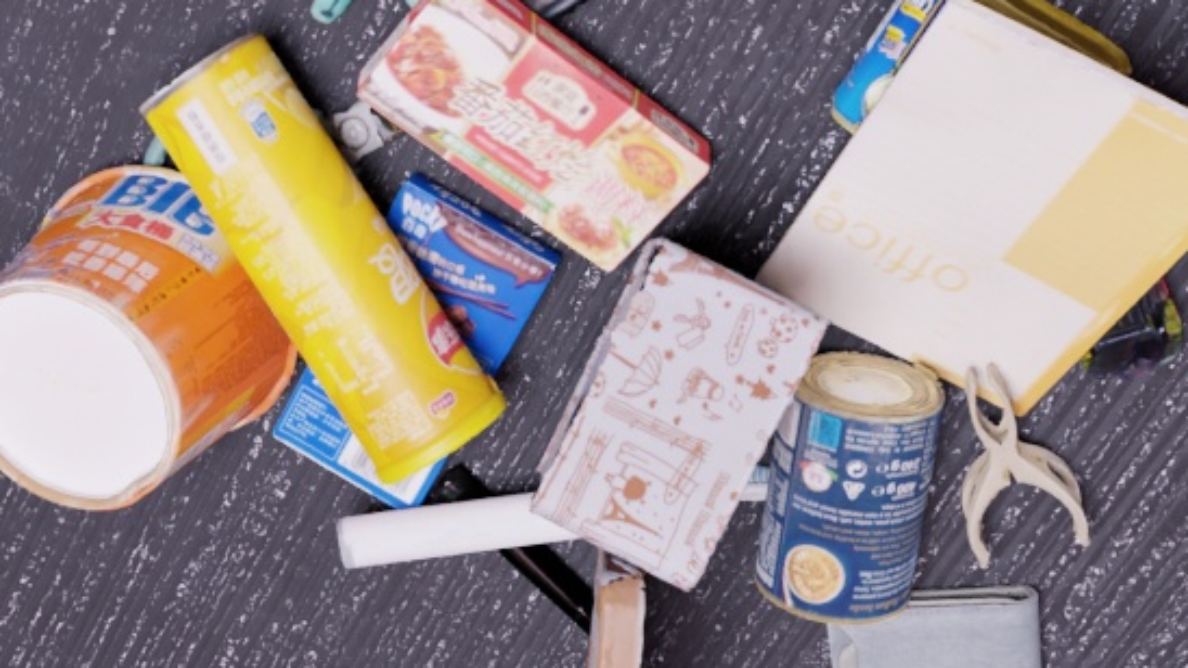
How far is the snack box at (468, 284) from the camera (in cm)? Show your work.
Opposite edges: (487, 213), (336, 477)
True size across the line of sight ≈ 15.2 cm
Size in pixels = sqrt((487 - 336)^2 + (477 - 213)^2) = 304 px
Focal length ≈ 1990 px
Depth = focal length * true size / size in pixels = 1990 * 15.2 / 304 = 99.5 cm
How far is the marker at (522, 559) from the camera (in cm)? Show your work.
Opposite edges: (440, 474), (594, 602)
True size across the line of sight ≈ 10.3 cm
Size in pixels = sqrt((594 - 440)^2 + (602 - 474)^2) = 200 px
Depth = focal length * true size / size in pixels = 1990 * 10.3 / 200 = 102.5 cm
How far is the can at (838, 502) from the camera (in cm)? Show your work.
Opposite edges: (866, 352), (819, 620)
True size across the line of sight ≈ 12.9 cm
Size in pixels = sqrt((866 - 819)^2 + (620 - 352)^2) = 272 px
Depth = focal length * true size / size in pixels = 1990 * 12.9 / 272 = 94.4 cm
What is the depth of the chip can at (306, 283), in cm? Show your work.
Opposite edges: (198, 63), (451, 454)
True size across the line of sight ≈ 21.9 cm
Size in pixels = sqrt((451 - 198)^2 + (454 - 63)^2) = 466 px
Depth = focal length * true size / size in pixels = 1990 * 21.9 / 466 = 93.5 cm
